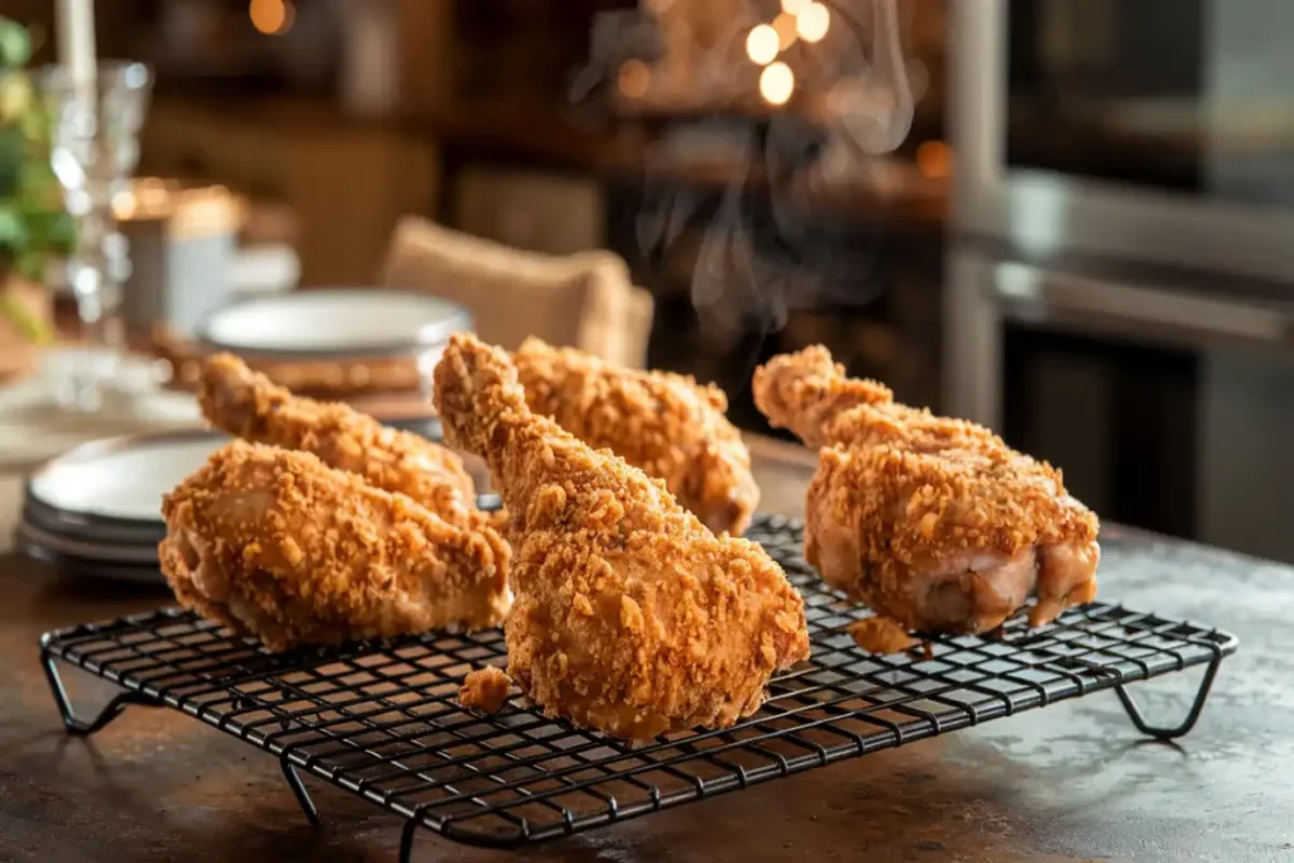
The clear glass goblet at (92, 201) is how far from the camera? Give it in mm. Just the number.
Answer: 1945
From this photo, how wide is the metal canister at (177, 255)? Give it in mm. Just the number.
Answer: 77
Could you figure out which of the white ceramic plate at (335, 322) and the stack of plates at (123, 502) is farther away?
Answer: white ceramic plate
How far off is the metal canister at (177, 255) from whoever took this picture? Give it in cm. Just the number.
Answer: 219.7
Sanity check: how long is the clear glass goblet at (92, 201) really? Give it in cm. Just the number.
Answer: 21.9
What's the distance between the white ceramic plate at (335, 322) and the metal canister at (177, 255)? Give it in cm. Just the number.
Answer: 30.4
